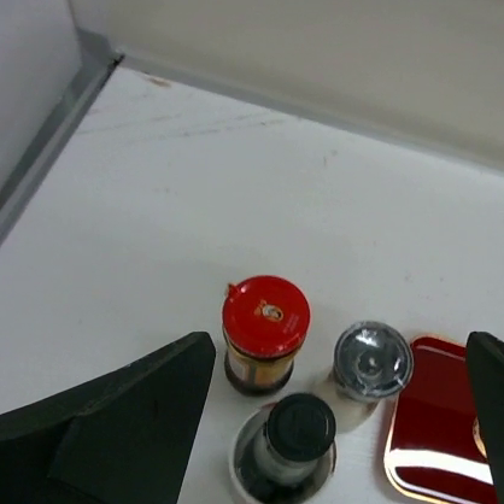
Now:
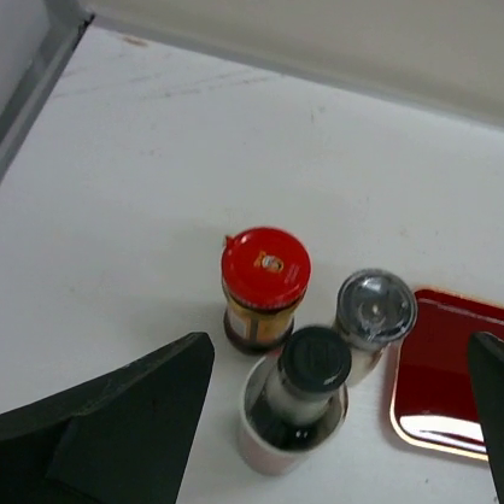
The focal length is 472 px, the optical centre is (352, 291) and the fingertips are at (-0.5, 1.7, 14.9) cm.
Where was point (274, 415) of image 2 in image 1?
[260, 472]
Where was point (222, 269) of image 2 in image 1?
[223, 317]
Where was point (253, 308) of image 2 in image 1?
[252, 356]
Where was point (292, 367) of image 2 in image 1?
[276, 435]
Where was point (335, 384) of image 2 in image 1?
[319, 451]
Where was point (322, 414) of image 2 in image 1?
[307, 475]
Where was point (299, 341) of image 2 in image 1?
[284, 410]
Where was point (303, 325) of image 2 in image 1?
[295, 382]
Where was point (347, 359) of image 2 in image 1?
[332, 425]
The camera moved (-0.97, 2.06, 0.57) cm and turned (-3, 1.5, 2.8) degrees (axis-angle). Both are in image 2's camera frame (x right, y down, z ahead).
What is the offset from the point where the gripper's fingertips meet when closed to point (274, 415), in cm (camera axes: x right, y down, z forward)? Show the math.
Same point in image 1: (260, 472)
Lens distortion: small
Without the rotation = (260, 472) rotated by (3, -1.5, -2.8) degrees = (257, 450)
Parallax in y = 450 - 415 = 35 px
Pixels from centre = 450 - 291 = 159 px
Depth = (focal length * move down - pixels from centre * move ahead) / parallax = (472 * 2.06 - 159 * 0.57) / 35 = (972.32 - 90.63) / 35 = 881.69 / 35 = 25.2 cm
Right of the camera = (x - centre x) * depth / focal length = (274 - 352) * 25.2 / 472 = -4.2 cm
Down from the camera = (y - centre y) * depth / focal length = (415 - 291) * 25.2 / 472 = 6.6 cm
Offset = (right, down, depth) - fingertips = (-4.2, 6.6, 25.2) - (-0.5, 1.7, 14.9) = (-3.7, 4.9, 10.3) cm
Is that point where the fingertips would close? no
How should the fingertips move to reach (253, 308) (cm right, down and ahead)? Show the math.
Same point in image 1: (252, 356)
Lens distortion: small
Without the rotation = (252, 356) rotated by (3, -1.5, -2.8) degrees = (242, 336)
Parallax in y = 336 - 308 = 28 px
Pixels from centre = 336 - 291 = 45 px
Depth = (focal length * move down - pixels from centre * move ahead) / parallax = (472 * 2.06 - 45 * 0.57) / 28 = (972.32 - 25.65) / 28 = 946.67 / 28 = 33.8 cm
Right of the camera = (x - centre x) * depth / focal length = (253 - 352) * 33.8 / 472 = -7.1 cm
Down from the camera = (y - centre y) * depth / focal length = (308 - 291) * 33.8 / 472 = 1.2 cm
Offset = (right, down, depth) - fingertips = (-7.1, 1.2, 33.8) - (-0.5, 1.7, 14.9) = (-6.6, -0.5, 18.9) cm
Is that point where the fingertips would close? no
